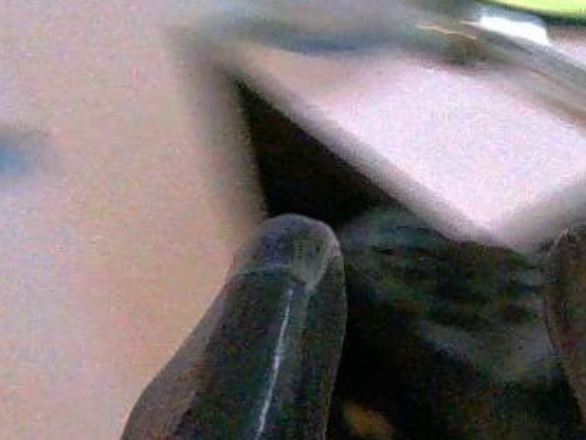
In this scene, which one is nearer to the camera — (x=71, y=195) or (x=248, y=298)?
(x=248, y=298)

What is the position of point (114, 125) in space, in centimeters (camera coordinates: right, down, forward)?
(-8.8, -4.8, 36.9)

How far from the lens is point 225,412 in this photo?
0.207ft

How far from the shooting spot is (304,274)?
8.0 centimetres

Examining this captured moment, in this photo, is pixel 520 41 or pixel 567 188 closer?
pixel 567 188

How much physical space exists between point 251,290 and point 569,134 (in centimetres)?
31.7

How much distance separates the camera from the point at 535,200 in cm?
31.7

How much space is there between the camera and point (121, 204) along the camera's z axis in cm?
39.7

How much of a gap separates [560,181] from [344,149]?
0.11 m

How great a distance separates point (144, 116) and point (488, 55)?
206mm

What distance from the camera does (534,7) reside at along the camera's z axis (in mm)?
467

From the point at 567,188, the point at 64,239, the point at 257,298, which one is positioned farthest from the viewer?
the point at 64,239

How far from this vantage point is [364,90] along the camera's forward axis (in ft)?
1.37

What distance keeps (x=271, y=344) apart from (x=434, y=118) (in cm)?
33.0

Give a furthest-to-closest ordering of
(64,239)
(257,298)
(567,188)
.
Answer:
(64,239)
(567,188)
(257,298)

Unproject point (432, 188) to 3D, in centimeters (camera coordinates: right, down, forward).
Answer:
(6.7, -1.5, 33.4)

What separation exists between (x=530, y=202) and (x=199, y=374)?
276mm

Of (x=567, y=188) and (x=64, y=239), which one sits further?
(x=64, y=239)

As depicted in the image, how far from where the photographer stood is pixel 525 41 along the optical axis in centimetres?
43.0

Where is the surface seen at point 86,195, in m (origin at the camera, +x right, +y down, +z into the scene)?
(-0.105, -0.013, 0.385)

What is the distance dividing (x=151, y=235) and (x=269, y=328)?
13.97 inches

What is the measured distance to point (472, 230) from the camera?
1.005 feet

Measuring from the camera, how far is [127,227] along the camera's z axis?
16.02 inches
